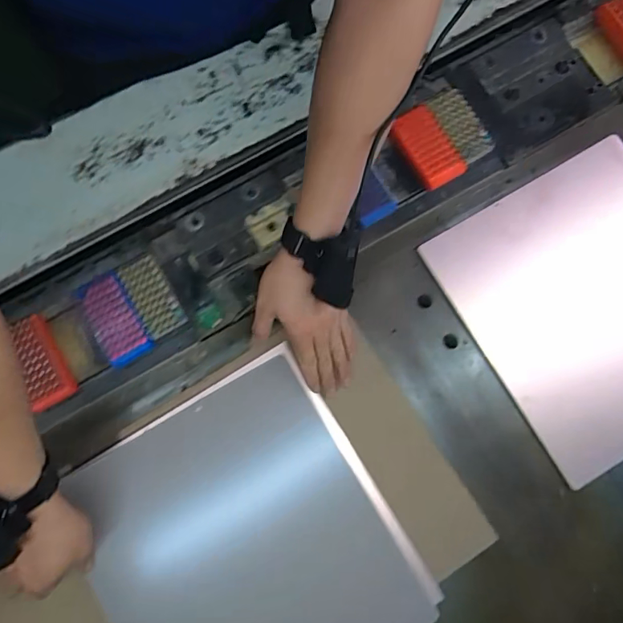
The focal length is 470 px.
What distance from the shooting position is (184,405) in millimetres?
586

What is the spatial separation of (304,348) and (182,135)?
31.8 cm

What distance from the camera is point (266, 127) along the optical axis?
2.002 ft

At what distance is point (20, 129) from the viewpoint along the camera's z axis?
23.68 inches

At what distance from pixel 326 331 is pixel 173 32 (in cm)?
45.5

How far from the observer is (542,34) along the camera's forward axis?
0.70 m

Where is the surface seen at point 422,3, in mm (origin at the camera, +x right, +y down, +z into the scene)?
(83, -229, 358)

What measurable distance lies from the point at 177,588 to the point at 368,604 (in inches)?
9.38

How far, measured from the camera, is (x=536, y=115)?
0.68 metres

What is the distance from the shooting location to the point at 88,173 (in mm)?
588

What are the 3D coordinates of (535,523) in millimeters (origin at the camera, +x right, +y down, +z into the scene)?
(275, 262, 578)

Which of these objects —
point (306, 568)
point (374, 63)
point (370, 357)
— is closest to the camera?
point (374, 63)

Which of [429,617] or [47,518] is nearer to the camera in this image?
[47,518]

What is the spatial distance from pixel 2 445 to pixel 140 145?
394 millimetres

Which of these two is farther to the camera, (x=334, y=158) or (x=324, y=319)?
(x=324, y=319)

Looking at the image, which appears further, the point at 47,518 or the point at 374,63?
the point at 47,518

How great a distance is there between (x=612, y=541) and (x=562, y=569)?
0.07 metres

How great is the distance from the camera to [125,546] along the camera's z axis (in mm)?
585

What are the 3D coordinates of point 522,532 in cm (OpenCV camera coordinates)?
(25.8, 27.2, 57.6)

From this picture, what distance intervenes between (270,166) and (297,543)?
0.51 metres

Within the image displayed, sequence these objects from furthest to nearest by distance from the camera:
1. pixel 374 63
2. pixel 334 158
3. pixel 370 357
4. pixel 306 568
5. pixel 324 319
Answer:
1. pixel 370 357
2. pixel 306 568
3. pixel 324 319
4. pixel 334 158
5. pixel 374 63

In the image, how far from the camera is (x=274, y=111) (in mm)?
616

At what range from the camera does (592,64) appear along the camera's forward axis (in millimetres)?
713
